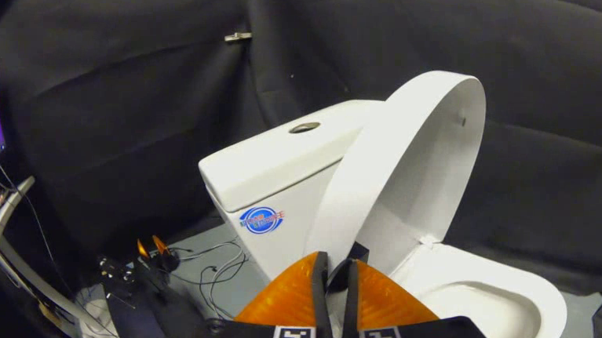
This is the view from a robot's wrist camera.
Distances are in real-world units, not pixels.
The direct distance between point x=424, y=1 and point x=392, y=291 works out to 72 centimeters.
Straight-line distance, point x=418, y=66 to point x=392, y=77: 10 centimeters.
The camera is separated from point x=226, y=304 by 82 centimeters.
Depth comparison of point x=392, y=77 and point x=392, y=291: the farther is point x=392, y=77.
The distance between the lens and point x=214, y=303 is 83 centimeters.
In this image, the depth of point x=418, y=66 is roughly 59 centimeters.
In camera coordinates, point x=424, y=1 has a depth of 47 centimeters.
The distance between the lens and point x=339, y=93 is 88 centimeters.
